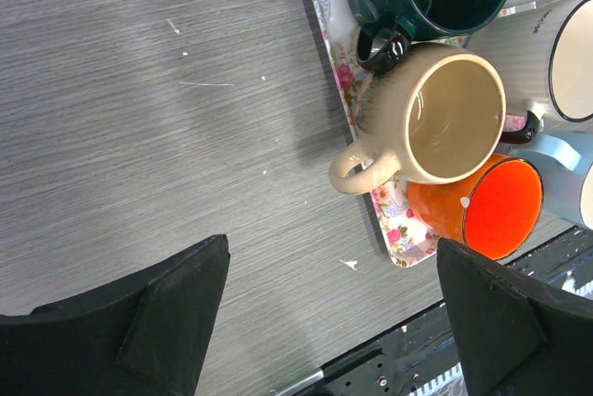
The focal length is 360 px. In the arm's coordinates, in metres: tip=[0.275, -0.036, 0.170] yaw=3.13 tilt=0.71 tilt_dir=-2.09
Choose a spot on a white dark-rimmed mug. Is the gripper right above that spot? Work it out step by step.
White dark-rimmed mug: pixel (554, 47)
Going straight down, the gripper lands at: (259, 175)
Gap right in the picture ≈ 0.186 m
Gap up in the picture ≈ 0.094 m
Picture right, in the arm's axes = (cos(yaw), sin(yaw)) = (cos(3.13), sin(3.13)) = (-1.000, 0.012)
Picture up, in the arm's axes = (-sin(yaw), cos(yaw)) = (-0.012, -1.000)
Move = gap right * picture right + gap up * picture up = 0.186 * (-1.000, 0.012) + 0.094 * (-0.012, -1.000) = (-0.187, -0.092) m
Goal = tip + move = (0.275, -0.036) + (-0.187, -0.092) = (0.088, -0.128) m
Distance to move = sqrt((-0.187)^2 + (-0.092)^2) = 0.208 m
Lined up (within 0.02 m)? 0.208 >= 0.02, so no
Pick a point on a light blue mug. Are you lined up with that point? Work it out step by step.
Light blue mug: pixel (590, 165)
Going straight down, the gripper lands at: (259, 175)
Gap right in the picture ≈ 0.235 m
Gap up in the picture ≈ 0.011 m
Picture right, in the arm's axes = (cos(yaw), sin(yaw)) = (cos(3.13), sin(3.13)) = (-1.000, 0.012)
Picture up, in the arm's axes = (-sin(yaw), cos(yaw)) = (-0.012, -1.000)
Move = gap right * picture right + gap up * picture up = 0.235 * (-1.000, 0.012) + 0.011 * (-0.012, -1.000) = (-0.235, -0.008) m
Goal = tip + move = (0.275, -0.036) + (-0.235, -0.008) = (0.040, -0.044) m
Distance to move = sqrt((-0.235)^2 + (-0.008)^2) = 0.235 m
Lined up (within 0.02 m)? 0.235 >= 0.02, so no
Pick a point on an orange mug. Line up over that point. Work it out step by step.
Orange mug: pixel (482, 209)
Going straight down, the gripper lands at: (259, 175)
Gap right in the picture ≈ 0.154 m
Gap up in the picture ≈ -0.023 m
Picture right, in the arm's axes = (cos(yaw), sin(yaw)) = (cos(3.13), sin(3.13)) = (-1.000, 0.012)
Picture up, in the arm's axes = (-sin(yaw), cos(yaw)) = (-0.012, -1.000)
Move = gap right * picture right + gap up * picture up = 0.154 * (-1.000, 0.012) + (-0.023) * (-0.012, -1.000) = (-0.154, 0.025) m
Goal = tip + move = (0.275, -0.036) + (-0.154, 0.025) = (0.121, -0.011) m
Distance to move = sqrt((-0.154)^2 + 0.025^2) = 0.156 m
Lined up already (within 0.02 m)? 0.156 >= 0.02, so no
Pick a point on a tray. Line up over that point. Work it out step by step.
Tray: pixel (411, 238)
Going straight down, the gripper lands at: (259, 175)
Gap right in the picture ≈ 0.152 m
Gap up in the picture ≈ -0.078 m
Picture right, in the arm's axes = (cos(yaw), sin(yaw)) = (cos(3.13), sin(3.13)) = (-1.000, 0.012)
Picture up, in the arm's axes = (-sin(yaw), cos(yaw)) = (-0.012, -1.000)
Move = gap right * picture right + gap up * picture up = 0.152 * (-1.000, 0.012) + (-0.078) * (-0.012, -1.000) = (-0.151, 0.080) m
Goal = tip + move = (0.275, -0.036) + (-0.151, 0.080) = (0.124, 0.044) m
Distance to move = sqrt((-0.151)^2 + 0.080^2) = 0.171 m
Lined up already (within 0.02 m)? 0.171 >= 0.02, so no
